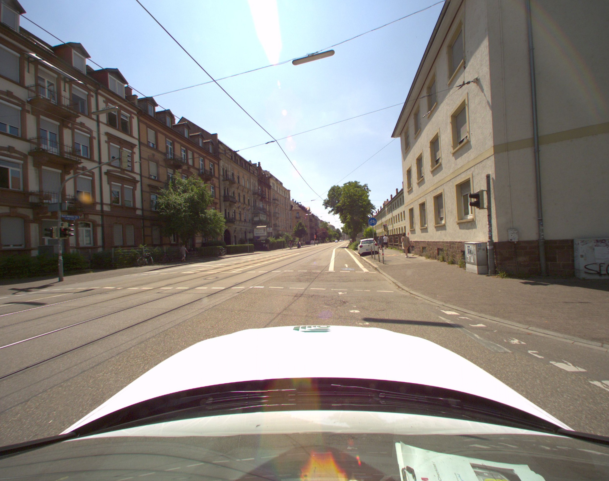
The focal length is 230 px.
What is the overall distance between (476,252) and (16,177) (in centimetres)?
2850

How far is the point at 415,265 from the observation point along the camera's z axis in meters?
11.2

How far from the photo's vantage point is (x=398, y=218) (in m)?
50.8

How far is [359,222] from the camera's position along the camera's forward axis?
119ft

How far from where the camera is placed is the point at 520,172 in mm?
6987

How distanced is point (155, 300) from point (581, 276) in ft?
39.6

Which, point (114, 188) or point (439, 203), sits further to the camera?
point (114, 188)

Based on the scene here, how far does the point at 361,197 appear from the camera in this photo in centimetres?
3654

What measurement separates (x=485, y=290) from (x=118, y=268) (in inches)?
858

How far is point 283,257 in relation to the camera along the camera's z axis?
22.8 m

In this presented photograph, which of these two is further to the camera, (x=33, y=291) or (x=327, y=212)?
(x=327, y=212)

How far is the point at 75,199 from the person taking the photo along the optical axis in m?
18.0

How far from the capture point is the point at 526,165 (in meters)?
6.91

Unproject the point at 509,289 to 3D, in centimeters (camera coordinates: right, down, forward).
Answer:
(517, 128, 586)

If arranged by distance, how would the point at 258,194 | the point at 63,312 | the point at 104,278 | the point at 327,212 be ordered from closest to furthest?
the point at 63,312, the point at 104,278, the point at 258,194, the point at 327,212

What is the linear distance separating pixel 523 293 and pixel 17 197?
86.9 ft

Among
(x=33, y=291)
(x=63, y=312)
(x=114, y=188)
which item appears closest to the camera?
(x=63, y=312)

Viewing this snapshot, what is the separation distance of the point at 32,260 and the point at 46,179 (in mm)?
5832

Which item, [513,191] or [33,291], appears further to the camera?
[33,291]

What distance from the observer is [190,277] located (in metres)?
11.8

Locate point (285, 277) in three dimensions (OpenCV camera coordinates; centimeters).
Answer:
(-103, 162, 987)

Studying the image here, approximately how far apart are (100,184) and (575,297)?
29.1 meters

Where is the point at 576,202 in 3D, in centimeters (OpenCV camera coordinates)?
(754, -103, 643)
